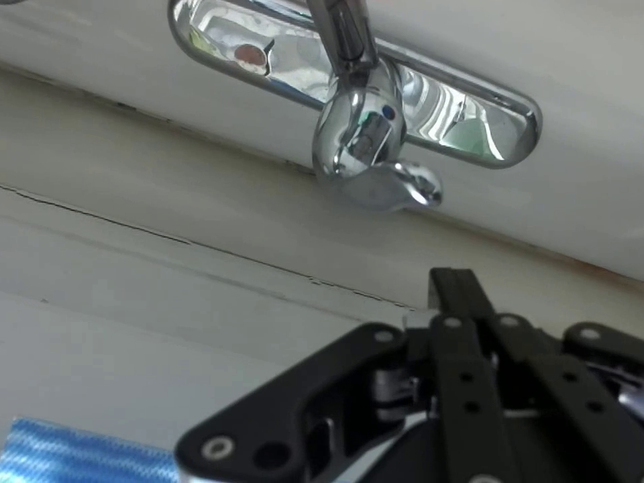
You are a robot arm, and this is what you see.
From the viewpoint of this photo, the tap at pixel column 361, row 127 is 23.2 centimeters away.
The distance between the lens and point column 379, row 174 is 15.7 centimeters.
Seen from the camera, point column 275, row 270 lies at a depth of 33.5 centimeters.
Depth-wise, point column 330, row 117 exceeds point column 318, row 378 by 13.4 centimeters.
